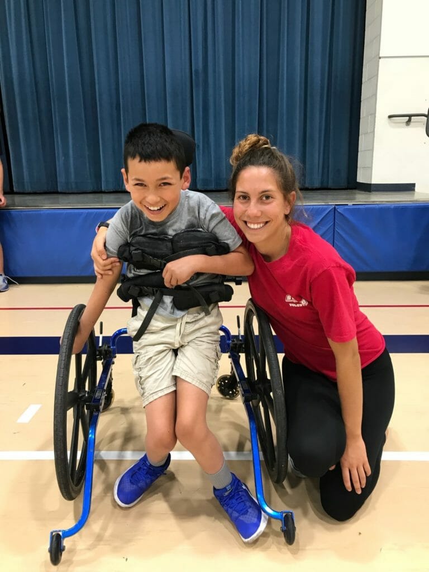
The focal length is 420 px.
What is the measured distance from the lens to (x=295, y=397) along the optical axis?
4.41 ft

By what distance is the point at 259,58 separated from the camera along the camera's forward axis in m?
4.80

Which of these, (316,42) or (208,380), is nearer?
(208,380)

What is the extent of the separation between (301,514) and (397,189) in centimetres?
411

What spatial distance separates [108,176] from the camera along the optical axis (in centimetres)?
510

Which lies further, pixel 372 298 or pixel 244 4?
pixel 244 4

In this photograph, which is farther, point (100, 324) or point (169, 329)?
point (100, 324)

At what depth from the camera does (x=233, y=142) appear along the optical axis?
506 cm

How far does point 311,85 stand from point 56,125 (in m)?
3.01

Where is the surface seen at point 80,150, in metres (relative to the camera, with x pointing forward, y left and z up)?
(5.06, 1.60, 1.62)

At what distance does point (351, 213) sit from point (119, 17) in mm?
3471

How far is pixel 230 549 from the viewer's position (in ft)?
3.95

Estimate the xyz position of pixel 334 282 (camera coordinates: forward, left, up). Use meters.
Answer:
(1.15, -0.33, 0.01)

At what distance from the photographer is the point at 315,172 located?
16.7 feet

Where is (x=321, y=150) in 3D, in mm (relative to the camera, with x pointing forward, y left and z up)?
(5023, -1273, 1612)

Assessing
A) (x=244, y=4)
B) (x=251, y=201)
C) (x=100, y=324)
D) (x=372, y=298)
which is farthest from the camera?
(x=244, y=4)

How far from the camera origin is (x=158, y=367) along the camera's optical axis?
1330mm

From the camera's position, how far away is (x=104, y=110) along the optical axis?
497 centimetres

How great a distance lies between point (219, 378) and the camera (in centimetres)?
198

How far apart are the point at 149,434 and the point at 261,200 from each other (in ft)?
2.54

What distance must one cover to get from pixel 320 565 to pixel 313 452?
30cm

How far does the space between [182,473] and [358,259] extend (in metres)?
2.62

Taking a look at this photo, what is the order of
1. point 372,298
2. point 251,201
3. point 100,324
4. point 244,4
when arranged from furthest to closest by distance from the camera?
point 244,4, point 372,298, point 100,324, point 251,201
